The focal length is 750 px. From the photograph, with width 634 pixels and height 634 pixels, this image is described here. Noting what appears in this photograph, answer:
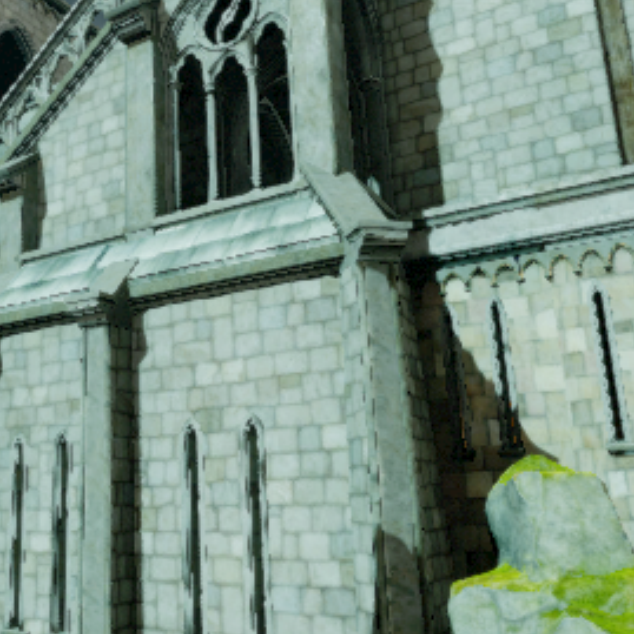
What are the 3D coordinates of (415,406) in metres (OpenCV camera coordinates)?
(1.41, 1.37, 12.06)

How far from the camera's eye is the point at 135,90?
42.7ft

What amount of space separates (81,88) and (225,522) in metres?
8.98

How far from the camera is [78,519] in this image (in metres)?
10.4

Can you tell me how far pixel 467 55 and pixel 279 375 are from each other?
7.27 meters

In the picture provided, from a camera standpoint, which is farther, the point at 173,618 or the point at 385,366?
the point at 173,618

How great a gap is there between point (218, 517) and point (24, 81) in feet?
32.8

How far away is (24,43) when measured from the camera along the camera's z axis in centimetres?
2219

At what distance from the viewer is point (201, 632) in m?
10.2

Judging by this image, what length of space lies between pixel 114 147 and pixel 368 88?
191 inches

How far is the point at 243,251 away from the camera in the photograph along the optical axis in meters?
10.6

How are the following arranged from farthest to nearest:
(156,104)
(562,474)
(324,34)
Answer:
(156,104) → (324,34) → (562,474)

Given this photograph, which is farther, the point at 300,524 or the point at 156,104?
the point at 156,104

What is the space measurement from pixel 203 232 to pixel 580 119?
6314 millimetres

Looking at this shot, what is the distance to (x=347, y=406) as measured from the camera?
31.8 ft

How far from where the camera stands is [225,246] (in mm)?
10933

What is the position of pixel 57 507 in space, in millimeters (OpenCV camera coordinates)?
(-4096, 3000, 11310)

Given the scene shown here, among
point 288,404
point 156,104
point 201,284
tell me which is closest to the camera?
point 288,404

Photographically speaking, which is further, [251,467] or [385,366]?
[251,467]

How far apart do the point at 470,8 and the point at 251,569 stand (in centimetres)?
1038

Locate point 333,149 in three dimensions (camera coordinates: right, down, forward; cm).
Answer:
(16, -244, 1121)

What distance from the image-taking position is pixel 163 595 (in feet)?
33.7

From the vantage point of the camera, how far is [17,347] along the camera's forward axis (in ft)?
40.3
